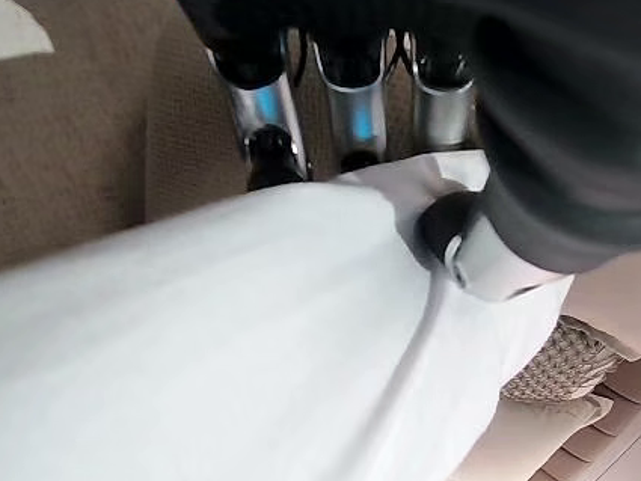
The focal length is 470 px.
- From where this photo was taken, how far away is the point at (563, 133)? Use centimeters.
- ~6.3 centimeters
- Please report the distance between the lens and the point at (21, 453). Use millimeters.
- ~81 millimeters
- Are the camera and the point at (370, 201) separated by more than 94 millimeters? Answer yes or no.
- yes
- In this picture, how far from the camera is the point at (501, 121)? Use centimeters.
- ~7.1 centimeters
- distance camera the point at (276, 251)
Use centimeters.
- ~11.6 centimeters
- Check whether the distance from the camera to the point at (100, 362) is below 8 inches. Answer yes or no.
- yes
